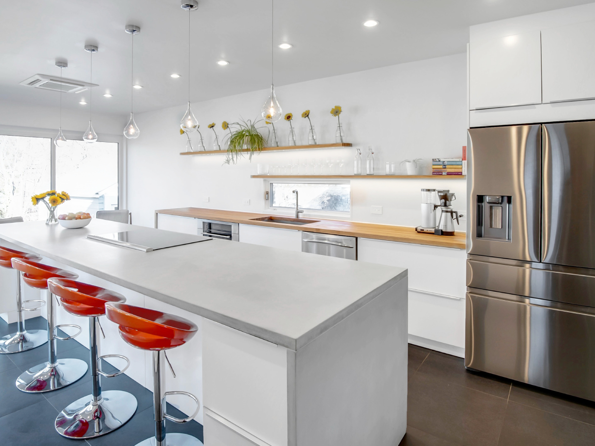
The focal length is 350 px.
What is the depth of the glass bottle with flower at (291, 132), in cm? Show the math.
Edges: (288, 113), (292, 145)
Real size ~ 41.0 cm
Size in the image = sqrt((292 - 288)**2 + (145 - 113)**2) = 32 px
Depth = focal length * real size / size in the image = 350 * 41.0 / 32 = 448.4 cm
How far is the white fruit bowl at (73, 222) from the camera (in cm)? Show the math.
Edges: (58, 220), (91, 219)
Real size ~ 29.5 cm
Size in the image = sqrt((91 - 58)**2 + (220 - 219)**2) = 33 px
Depth = focal length * real size / size in the image = 350 * 29.5 / 33 = 312.9 cm
